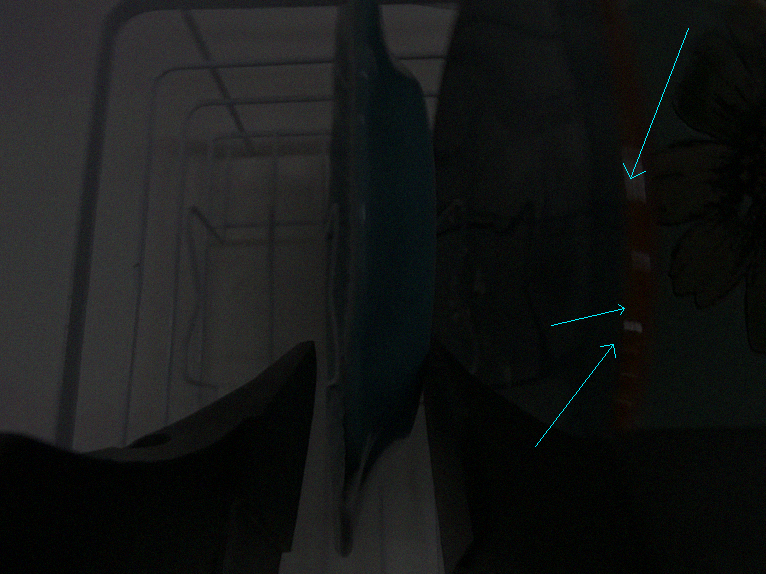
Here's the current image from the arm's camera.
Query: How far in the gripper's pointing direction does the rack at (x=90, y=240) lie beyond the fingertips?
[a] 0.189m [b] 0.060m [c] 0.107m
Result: [b] 0.060m
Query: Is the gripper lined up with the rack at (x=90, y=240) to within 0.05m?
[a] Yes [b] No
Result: [b] No
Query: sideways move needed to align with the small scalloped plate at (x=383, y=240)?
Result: Right: 0.005m.
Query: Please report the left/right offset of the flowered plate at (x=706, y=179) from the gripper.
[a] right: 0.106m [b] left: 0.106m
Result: [a] right: 0.106m
